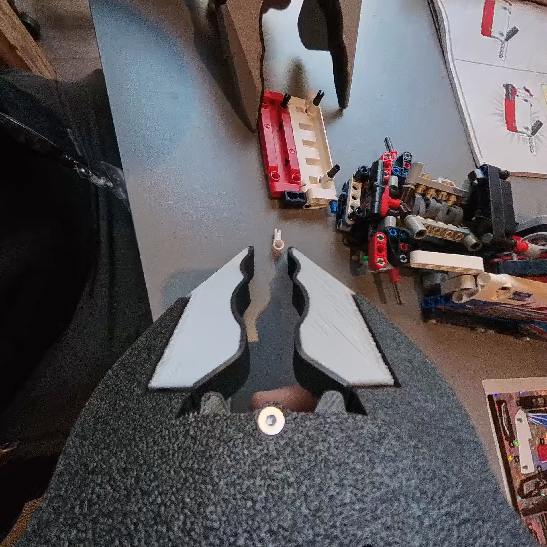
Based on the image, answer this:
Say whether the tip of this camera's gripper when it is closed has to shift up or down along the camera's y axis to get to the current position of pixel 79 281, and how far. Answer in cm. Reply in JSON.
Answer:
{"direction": "down", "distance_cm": 2.0}

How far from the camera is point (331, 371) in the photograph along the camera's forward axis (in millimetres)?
66

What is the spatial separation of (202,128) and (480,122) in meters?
0.267

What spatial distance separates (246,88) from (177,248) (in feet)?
0.391

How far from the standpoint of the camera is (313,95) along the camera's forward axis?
0.185 metres

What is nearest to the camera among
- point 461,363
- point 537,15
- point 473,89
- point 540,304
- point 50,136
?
point 540,304

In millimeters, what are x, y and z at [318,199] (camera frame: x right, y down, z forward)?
(32, -52, 161)

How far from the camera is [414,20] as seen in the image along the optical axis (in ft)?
0.820

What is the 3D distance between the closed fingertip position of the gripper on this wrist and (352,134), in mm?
133

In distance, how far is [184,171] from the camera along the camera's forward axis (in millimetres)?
161

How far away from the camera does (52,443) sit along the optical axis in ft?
0.634

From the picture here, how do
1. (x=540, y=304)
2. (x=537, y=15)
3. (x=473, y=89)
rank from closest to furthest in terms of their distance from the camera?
(x=540, y=304) → (x=473, y=89) → (x=537, y=15)

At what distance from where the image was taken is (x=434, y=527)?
1.50 inches

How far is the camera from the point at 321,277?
0.107m

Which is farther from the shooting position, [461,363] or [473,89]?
[473,89]

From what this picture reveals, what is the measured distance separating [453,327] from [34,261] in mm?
290

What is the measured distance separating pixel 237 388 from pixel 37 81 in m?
0.341

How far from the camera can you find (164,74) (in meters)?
0.176

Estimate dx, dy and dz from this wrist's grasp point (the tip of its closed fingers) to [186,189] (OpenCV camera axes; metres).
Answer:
(-0.060, -0.044, 0.005)

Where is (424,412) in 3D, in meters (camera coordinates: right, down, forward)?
(0.038, 0.035, 0.057)

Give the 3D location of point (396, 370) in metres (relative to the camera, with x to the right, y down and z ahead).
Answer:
(0.036, 0.028, 0.067)

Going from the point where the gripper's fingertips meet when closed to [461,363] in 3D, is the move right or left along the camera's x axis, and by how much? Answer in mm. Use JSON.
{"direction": "right", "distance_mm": 134}

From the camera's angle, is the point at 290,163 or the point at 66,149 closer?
the point at 290,163

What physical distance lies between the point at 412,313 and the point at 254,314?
0.115 m

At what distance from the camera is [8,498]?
0.212 m

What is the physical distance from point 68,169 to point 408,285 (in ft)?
0.905

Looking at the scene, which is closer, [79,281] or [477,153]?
[79,281]
